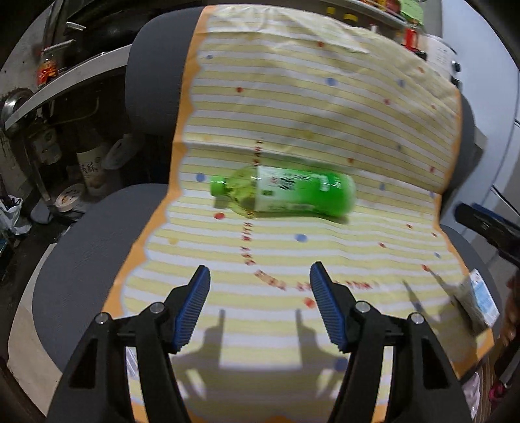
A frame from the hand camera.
Does the green plastic bottle have a width larger than 0.1 metres? True or false?
Answer: False.
how far away is the green plastic bottle at column 259, row 188 from the striped yellow cloth at column 280, row 87
Answer: The distance separating the striped yellow cloth at column 280, row 87 and the green plastic bottle at column 259, row 188 is roughly 0.164 metres.
